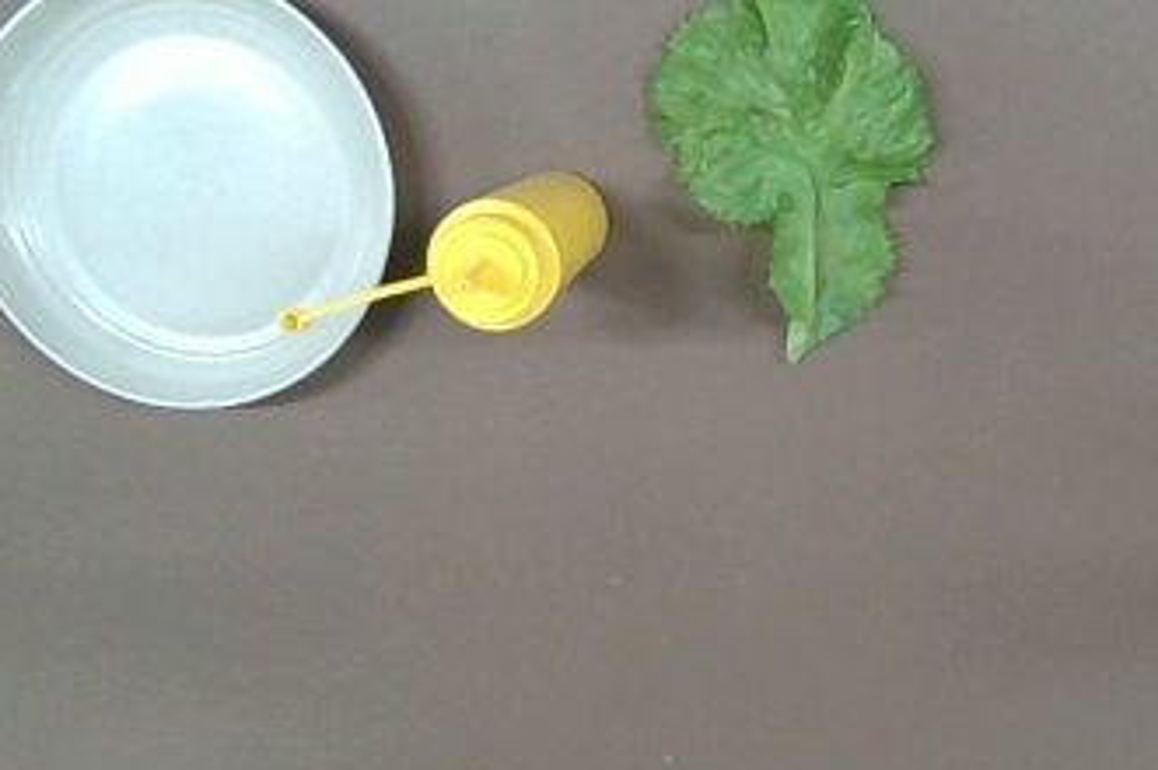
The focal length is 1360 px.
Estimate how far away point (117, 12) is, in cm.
59.5
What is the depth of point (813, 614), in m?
0.658
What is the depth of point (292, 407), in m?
0.644
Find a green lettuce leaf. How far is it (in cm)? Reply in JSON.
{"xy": [785, 106], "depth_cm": 59.5}
